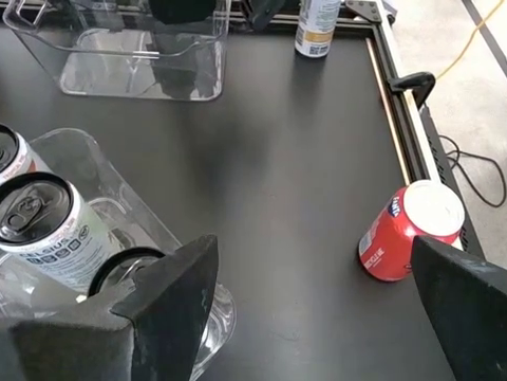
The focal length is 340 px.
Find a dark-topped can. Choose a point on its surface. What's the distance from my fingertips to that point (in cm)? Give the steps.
Where the fingertips would meet: pixel (314, 250), depth ≈ 10.9 cm
Dark-topped can: pixel (40, 222), depth ≈ 21.9 cm
Forward = object depth - fingertip depth = 21.9 - 10.9 = 11.0 cm
Right of the fingertips ≈ -16.7 cm
Down from the fingertips ≈ 0.1 cm
Distance = sqrt(forward^2 + right^2 + down^2) = sqrt(11.0^2 + (-16.7)^2 + 0.1^2) = 20.0 cm
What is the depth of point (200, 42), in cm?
42.0
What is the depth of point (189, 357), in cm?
8.4
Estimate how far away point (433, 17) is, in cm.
220.0
